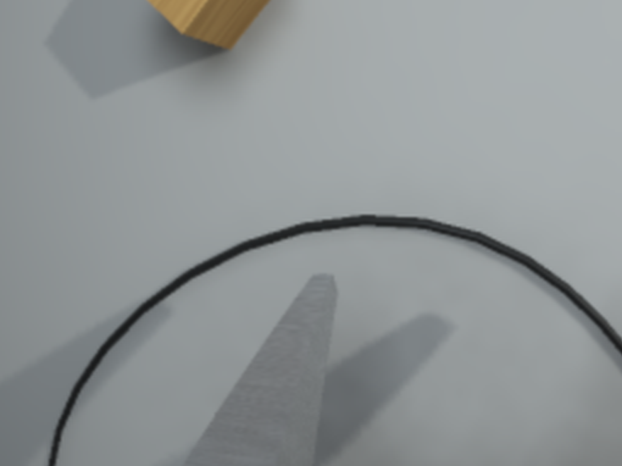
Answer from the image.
Operator: What depth would a depth sensor at the camera report for the point at 176,20?
Robot: Approx. 162 mm.
Operator: how far the point at 135,318 from the point at 176,20
Robot: Approx. 115 mm.
Operator: Given the point at 135,318 and the point at 350,47, return the one closer to the camera.
Robot: The point at 350,47.
Operator: Depth reading at the point at 411,411?
Robot: Approx. 199 mm.
Operator: Give me the range from the camera to the point at 171,45.
Robot: Approx. 202 mm.
